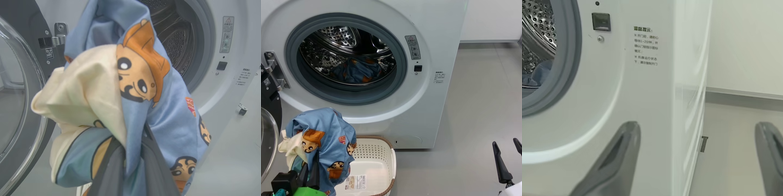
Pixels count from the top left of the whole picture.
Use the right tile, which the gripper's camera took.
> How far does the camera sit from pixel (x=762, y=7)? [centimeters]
Looks like 93.0 cm.
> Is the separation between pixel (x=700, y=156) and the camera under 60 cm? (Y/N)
N.
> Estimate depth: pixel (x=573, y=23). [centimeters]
Looks like 38.3 cm.
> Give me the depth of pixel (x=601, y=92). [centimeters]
I'd estimate 41.8 cm.
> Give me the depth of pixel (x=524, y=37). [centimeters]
Somewhere near 63.4 cm.
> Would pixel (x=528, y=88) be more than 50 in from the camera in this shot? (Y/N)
N.
